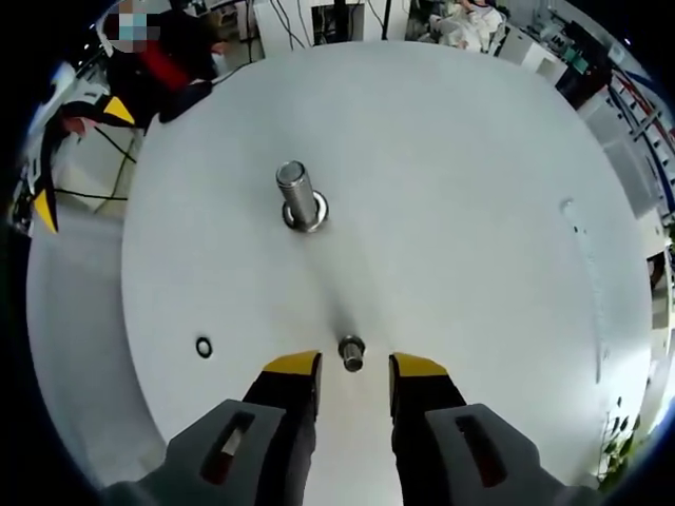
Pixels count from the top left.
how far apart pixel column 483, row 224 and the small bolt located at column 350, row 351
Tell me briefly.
About 165 mm apart.
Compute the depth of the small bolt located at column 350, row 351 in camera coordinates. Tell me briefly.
That's 138 mm.
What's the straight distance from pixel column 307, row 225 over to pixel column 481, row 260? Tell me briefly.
My estimate is 152 mm.
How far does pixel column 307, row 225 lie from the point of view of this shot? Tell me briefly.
Around 164 mm.
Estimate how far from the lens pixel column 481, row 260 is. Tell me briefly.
174 mm, roughly.
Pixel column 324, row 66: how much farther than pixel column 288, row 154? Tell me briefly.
I'd say 51 mm.
